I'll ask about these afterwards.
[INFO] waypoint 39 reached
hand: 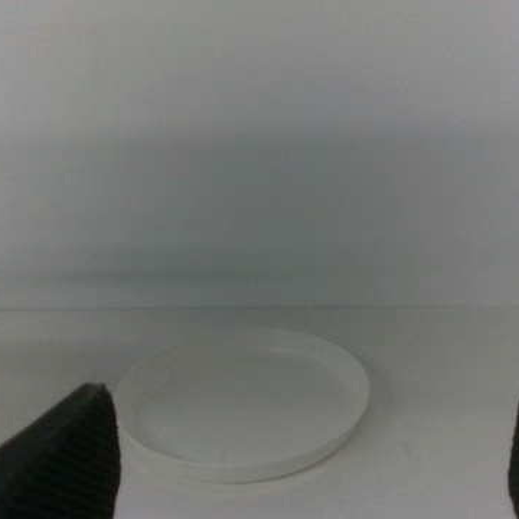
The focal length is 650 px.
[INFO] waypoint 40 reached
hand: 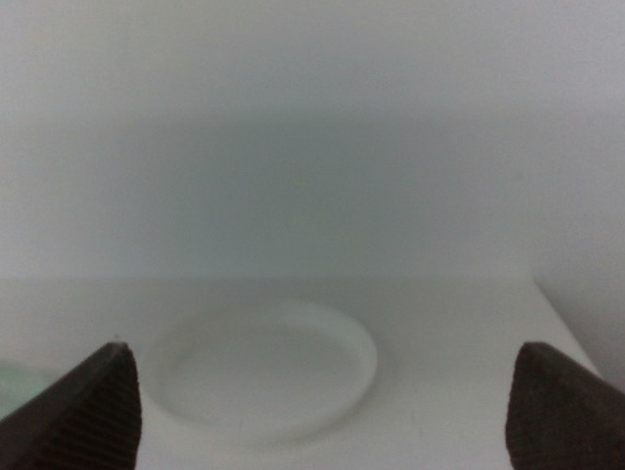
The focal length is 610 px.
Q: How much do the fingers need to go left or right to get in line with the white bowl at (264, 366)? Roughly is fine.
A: 1 inch left
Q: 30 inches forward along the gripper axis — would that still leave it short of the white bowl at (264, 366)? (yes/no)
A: no
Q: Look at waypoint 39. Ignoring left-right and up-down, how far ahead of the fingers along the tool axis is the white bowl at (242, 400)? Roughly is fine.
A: 13 inches
